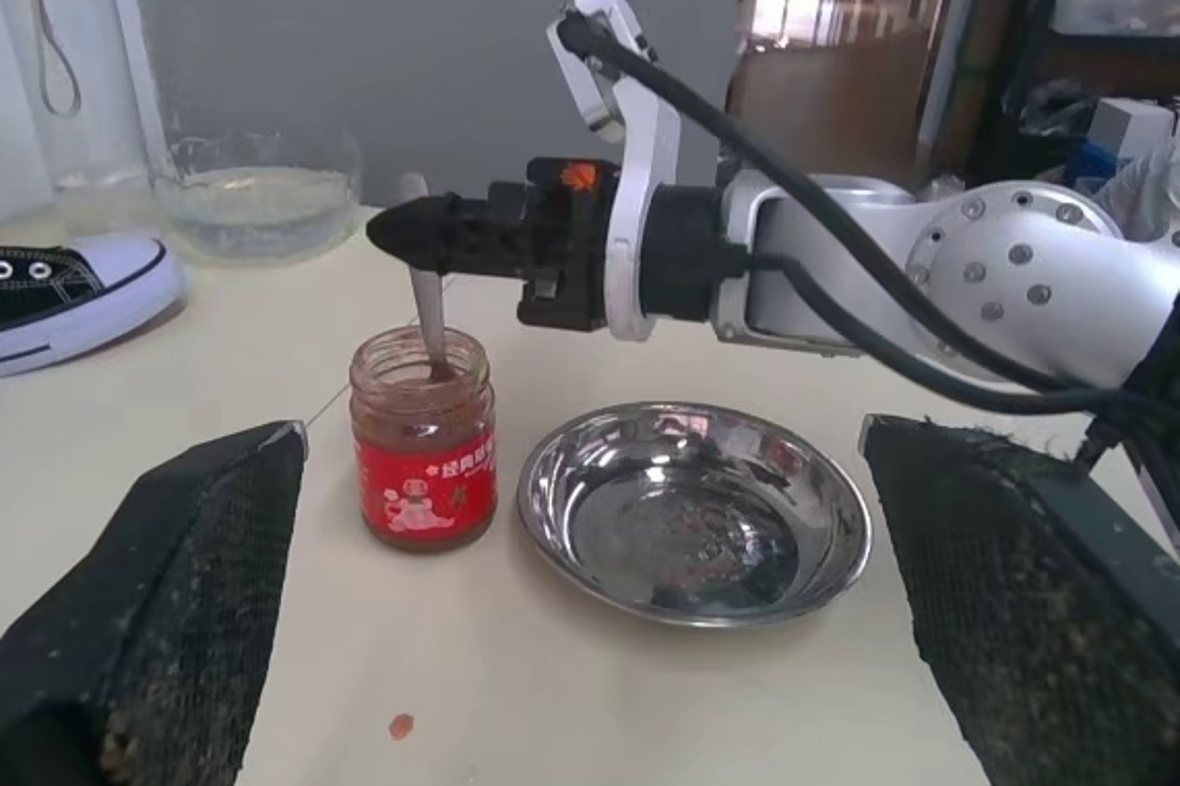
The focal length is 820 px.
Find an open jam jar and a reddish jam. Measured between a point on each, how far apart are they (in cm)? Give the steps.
Open jam jar: pixel (420, 441), depth ~ 31.1 cm
Reddish jam: pixel (420, 377), depth ~ 31.2 cm
Gap in the image plane ~ 2.4 cm
Depth gap = 31.2 - 31.1 = 0.1 cm
Distance = sqrt(gap in the image plane**2 + depth gap**2) = sqrt(2.4**2 + 0.1**2) = 2.4 cm
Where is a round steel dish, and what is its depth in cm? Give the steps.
Pixel: (693, 538)
Edges: (520, 493), (870, 537)
Span in the image = sqrt((870 - 520)**2 + (537 - 493)**2) = 353 px
Real span ~ 14.0 cm
Depth = focal length * real span / span in the image = 820 * 14.0 / 353 = 32.5 cm
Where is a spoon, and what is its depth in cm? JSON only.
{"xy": [428, 313], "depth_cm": 30.7}
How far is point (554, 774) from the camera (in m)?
0.257
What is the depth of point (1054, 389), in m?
0.222
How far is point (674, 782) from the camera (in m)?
0.255
